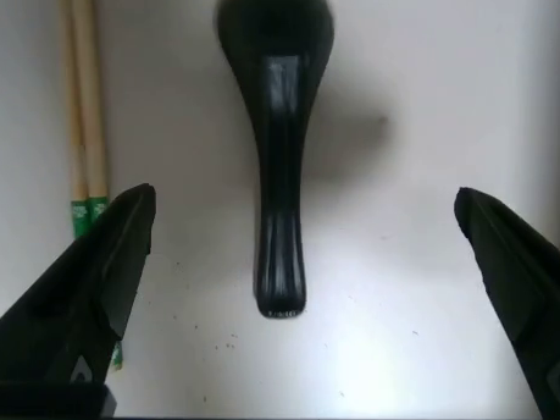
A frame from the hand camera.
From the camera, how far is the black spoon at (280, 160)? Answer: 16.7 cm
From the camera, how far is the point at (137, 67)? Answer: 16.9 cm
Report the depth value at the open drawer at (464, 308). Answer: 20.9 cm
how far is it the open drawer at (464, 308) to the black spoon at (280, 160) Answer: 12.9 cm
